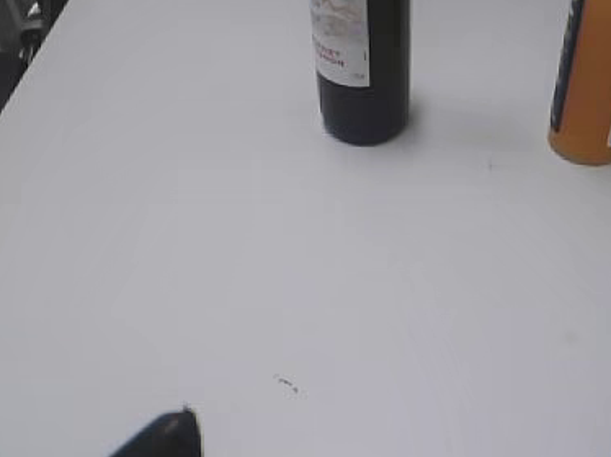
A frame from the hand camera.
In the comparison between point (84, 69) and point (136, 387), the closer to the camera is point (136, 387).
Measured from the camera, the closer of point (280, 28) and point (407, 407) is point (407, 407).
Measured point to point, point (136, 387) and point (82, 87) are 25 cm apart.
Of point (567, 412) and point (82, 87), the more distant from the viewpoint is point (82, 87).
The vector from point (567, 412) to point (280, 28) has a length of 36 cm.
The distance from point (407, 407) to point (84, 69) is 34 cm.
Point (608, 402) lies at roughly 36 cm from the camera.
